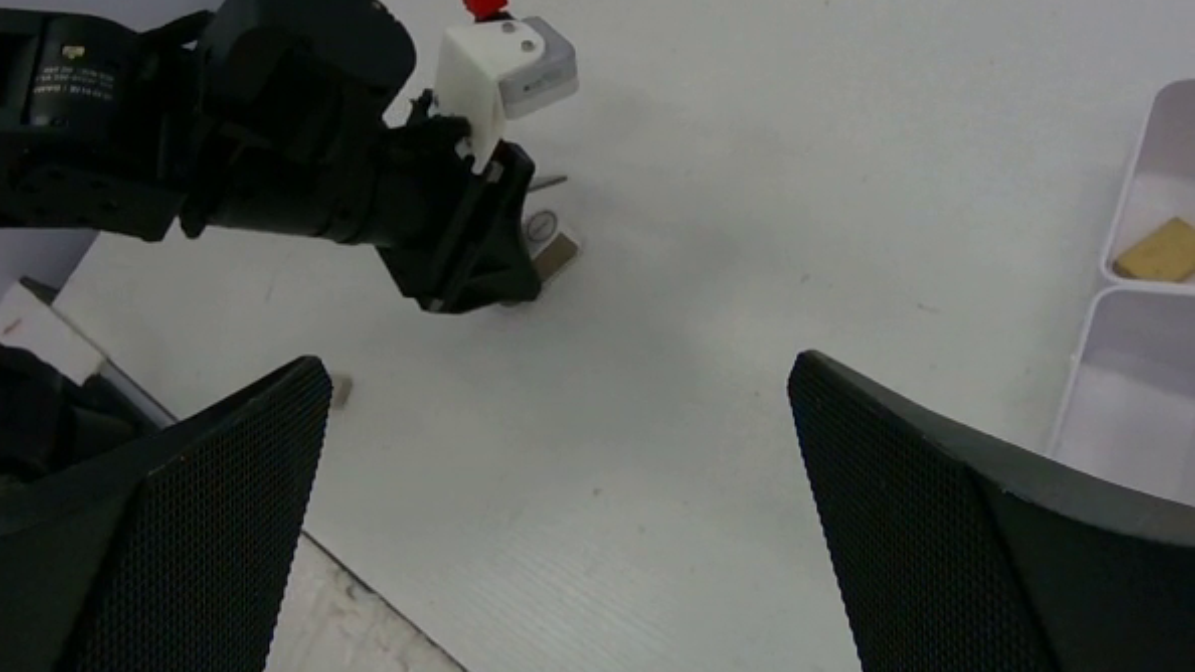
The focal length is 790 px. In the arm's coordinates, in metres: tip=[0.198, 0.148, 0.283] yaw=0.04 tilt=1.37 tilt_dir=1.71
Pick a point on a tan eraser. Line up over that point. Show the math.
Tan eraser: pixel (1159, 246)
Where the gripper would land: (827, 533)
Offset right in the image ≈ 0.161 m
Offset up in the image ≈ 0.107 m
Image right, in the arm's axes = (cos(yaw), sin(yaw)) = (cos(0.04), sin(0.04)) = (0.999, 0.040)
Image up, in the arm's axes = (-sin(yaw), cos(yaw)) = (-0.040, 0.999)
Move = offset right × image right + offset up × image up = 0.161 × (0.999, 0.040) + 0.107 × (-0.040, 0.999) = (0.157, 0.113) m
New position = tip + move = (0.198, 0.148) + (0.157, 0.113) = (0.355, 0.261) m
Length of the move = √(0.157² + 0.113²) = 0.193 m
Lined up before the move (within 0.02 m)? 0.193 ≥ 0.02, so no
